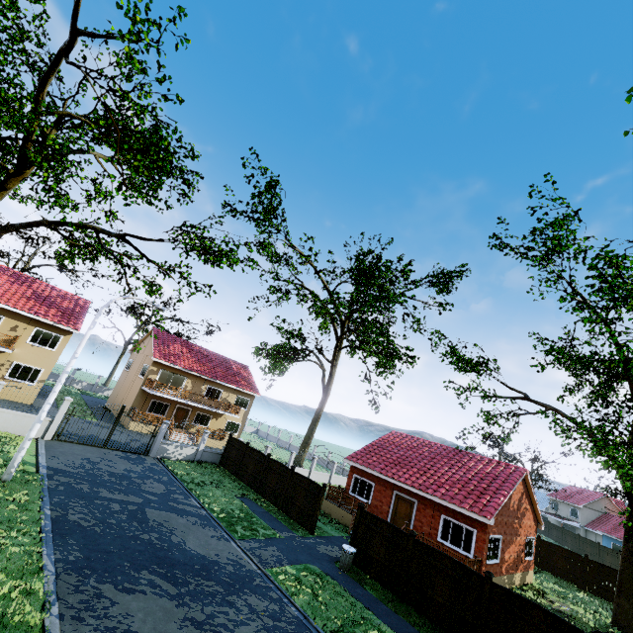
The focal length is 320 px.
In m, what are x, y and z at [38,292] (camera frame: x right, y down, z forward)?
(-25.02, -2.18, 28.44)

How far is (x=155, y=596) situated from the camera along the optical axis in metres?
8.92

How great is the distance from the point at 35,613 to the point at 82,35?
17.0m

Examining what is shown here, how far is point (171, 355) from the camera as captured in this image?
3391 centimetres

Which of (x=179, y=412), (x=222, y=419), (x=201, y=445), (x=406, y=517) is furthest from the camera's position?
(x=222, y=419)

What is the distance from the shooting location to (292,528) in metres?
17.4

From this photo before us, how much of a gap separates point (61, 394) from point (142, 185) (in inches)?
1181

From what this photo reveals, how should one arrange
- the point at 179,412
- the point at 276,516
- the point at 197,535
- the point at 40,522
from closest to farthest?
the point at 40,522
the point at 197,535
the point at 276,516
the point at 179,412

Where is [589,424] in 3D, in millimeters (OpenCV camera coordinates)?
(17389, 6887, 20125)

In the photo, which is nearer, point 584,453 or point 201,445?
point 584,453

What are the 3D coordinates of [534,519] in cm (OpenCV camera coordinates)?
(1577, 1470, 2289)

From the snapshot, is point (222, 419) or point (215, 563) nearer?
point (215, 563)

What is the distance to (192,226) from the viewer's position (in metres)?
15.2

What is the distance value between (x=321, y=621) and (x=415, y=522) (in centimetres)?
1161

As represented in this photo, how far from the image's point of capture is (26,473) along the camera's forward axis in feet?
44.2

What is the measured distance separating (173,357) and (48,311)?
11.3 meters

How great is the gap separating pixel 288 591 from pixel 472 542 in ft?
38.1

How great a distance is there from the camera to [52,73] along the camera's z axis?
41.8 feet

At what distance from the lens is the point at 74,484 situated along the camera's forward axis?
560 inches

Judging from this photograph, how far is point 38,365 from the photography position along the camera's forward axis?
1038 inches

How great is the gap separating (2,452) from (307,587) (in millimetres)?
15085

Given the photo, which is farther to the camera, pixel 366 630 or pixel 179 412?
pixel 179 412

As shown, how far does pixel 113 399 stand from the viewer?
36.4 m
